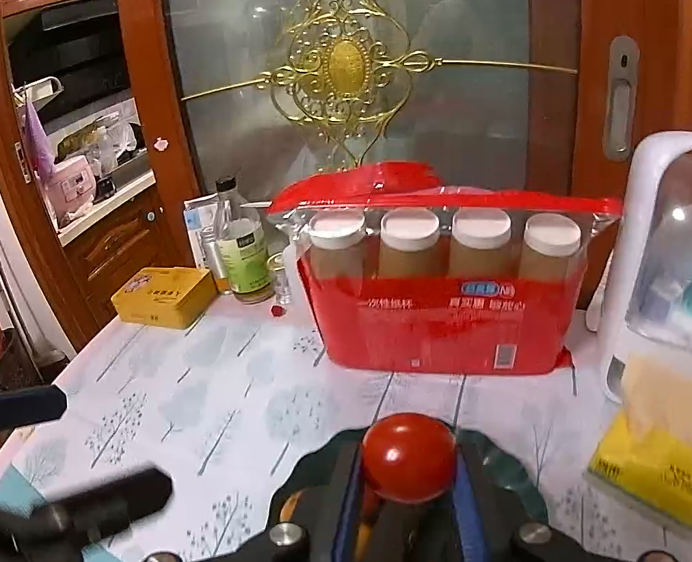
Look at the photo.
The depth of the point at <235, 341> exceeds that of the point at <500, 519> by twenty inches.
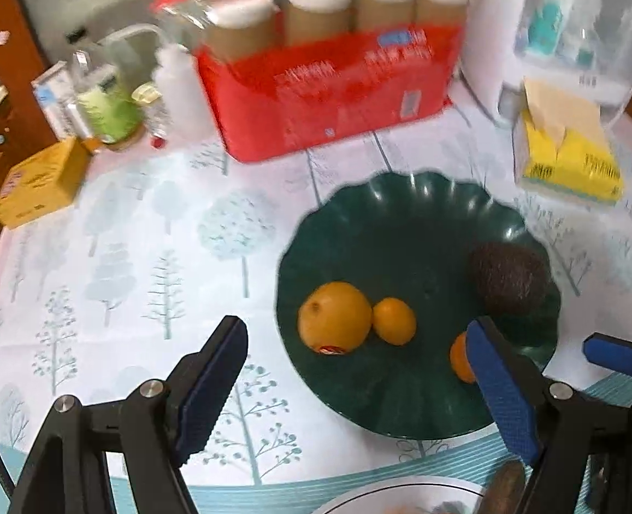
The depth of the point at <170, 85> exceeds that of the point at <531, 290> by five inches.
